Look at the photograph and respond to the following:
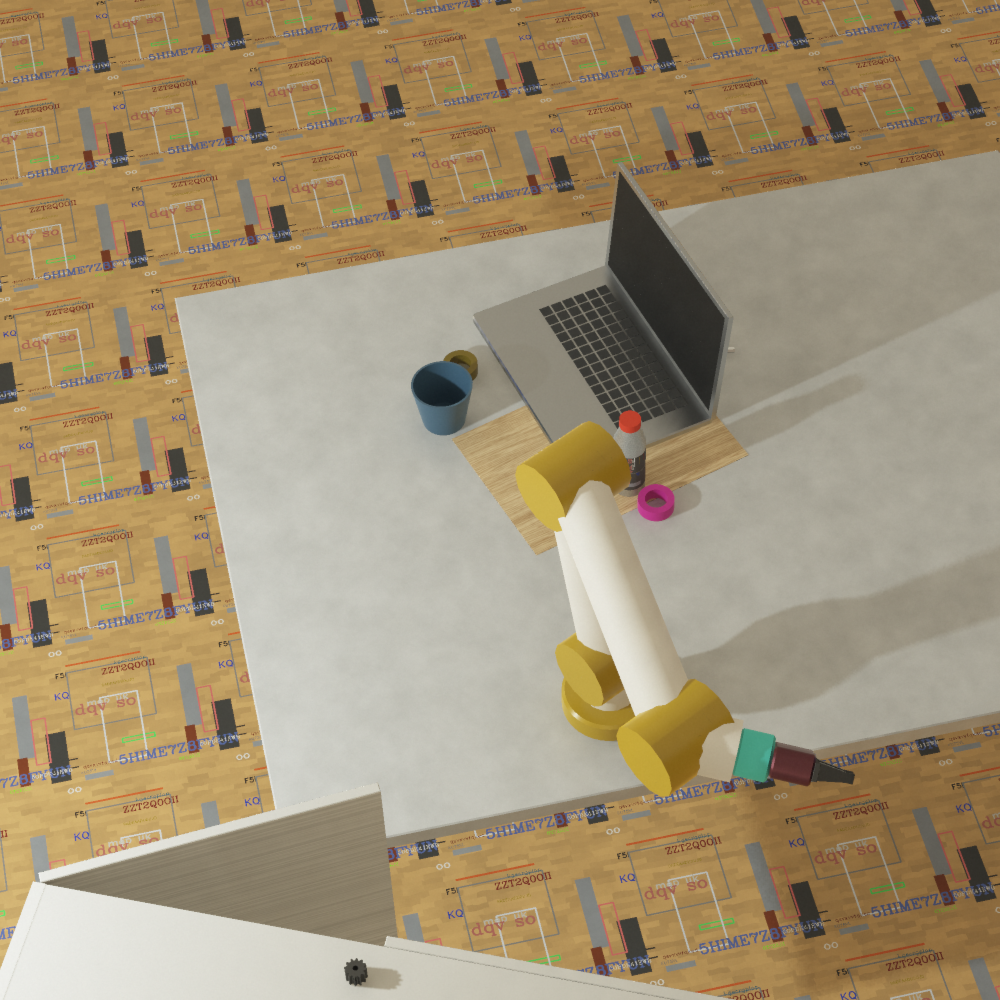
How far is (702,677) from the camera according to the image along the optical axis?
3548 mm

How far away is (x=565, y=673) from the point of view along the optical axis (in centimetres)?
345.2

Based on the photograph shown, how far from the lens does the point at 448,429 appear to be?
3806mm

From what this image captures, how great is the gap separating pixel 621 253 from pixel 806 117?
1.289 metres

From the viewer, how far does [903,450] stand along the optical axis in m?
3.780

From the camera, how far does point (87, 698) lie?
14.127 feet

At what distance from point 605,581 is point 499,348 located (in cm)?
84.3

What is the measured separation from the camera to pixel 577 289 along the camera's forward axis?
3.971m

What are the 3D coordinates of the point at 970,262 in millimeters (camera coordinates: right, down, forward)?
(711, -359, 4001)

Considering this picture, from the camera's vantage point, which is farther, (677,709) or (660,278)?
(660,278)

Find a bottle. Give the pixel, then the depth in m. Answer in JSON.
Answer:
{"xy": [632, 450], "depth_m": 3.660}

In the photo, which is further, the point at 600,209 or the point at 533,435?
the point at 600,209

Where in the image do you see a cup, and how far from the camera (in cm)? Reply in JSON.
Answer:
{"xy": [442, 396], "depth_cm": 384.5}

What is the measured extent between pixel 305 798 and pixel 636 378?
0.832m

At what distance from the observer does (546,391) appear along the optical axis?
384.9 cm

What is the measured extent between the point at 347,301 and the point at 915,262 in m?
0.860

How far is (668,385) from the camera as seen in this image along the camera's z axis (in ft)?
12.625

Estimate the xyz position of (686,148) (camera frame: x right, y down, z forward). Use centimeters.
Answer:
(35.6, -67.0, 505.0)

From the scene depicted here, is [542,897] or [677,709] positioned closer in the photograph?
[677,709]
